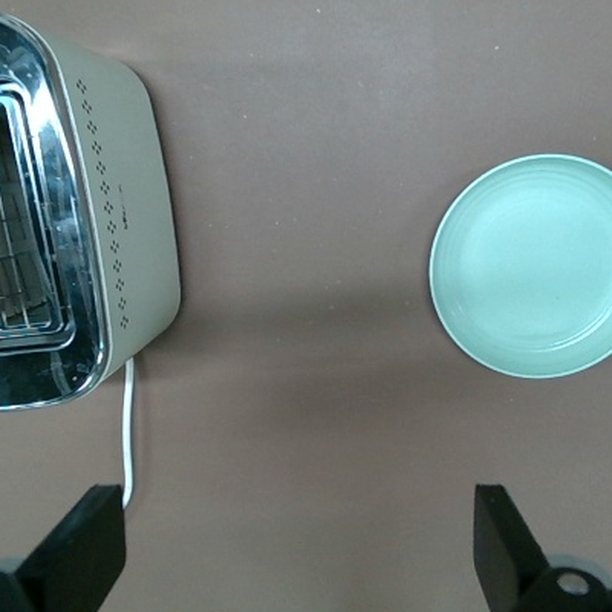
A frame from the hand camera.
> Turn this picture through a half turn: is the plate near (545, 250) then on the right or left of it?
left
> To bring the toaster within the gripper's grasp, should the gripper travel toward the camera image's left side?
yes
